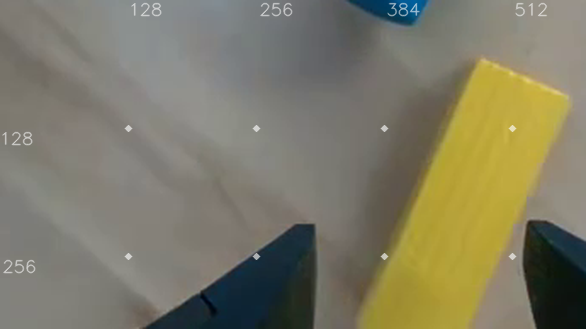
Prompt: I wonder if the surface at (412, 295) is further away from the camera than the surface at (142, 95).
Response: nope

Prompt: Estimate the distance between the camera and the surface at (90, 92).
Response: ~15.1 centimeters

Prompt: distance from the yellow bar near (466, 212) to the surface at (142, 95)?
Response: ~8.8 centimeters

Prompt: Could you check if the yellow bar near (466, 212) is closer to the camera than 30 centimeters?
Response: yep

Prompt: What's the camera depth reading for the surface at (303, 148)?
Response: ~14.7 centimeters

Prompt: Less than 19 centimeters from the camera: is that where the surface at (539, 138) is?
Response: yep

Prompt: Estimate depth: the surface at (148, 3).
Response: ~14.7 centimeters

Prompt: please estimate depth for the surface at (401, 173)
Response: ~14.4 centimeters

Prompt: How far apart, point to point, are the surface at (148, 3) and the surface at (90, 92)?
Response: ~2.8 centimeters

